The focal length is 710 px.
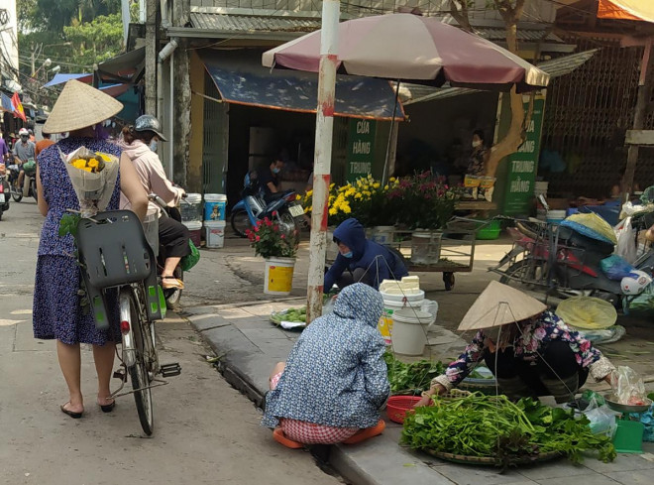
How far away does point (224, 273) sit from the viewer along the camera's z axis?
9.34m

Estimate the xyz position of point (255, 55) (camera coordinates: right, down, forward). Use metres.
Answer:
(-1.20, -3.14, 11.83)

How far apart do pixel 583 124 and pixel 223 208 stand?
25.2 ft

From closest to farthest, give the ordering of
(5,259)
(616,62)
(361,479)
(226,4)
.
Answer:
(361,479), (5,259), (226,4), (616,62)

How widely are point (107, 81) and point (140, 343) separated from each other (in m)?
17.0

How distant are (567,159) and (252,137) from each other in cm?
688

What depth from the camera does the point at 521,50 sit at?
12531 millimetres

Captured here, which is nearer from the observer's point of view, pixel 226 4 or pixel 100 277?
pixel 100 277

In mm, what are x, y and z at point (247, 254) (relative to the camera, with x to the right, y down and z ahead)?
(-1237, 184, 10938)

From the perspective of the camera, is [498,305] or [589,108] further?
[589,108]

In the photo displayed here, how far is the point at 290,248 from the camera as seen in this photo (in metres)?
7.75

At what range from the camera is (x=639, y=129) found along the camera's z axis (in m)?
9.12

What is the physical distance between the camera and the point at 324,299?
6617 mm

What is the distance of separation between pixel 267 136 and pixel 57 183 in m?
12.2

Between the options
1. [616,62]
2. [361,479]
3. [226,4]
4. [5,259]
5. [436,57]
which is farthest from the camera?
[616,62]

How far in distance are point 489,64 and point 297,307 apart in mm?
2900

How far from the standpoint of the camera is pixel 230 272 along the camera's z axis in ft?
31.0

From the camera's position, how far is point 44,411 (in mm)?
4395

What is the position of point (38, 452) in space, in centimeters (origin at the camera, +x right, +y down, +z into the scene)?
(-156, 113, 380)

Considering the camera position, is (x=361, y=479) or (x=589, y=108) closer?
(x=361, y=479)

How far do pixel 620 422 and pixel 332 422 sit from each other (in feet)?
5.40

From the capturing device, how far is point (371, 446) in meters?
4.02

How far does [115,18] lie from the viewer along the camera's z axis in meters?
49.5
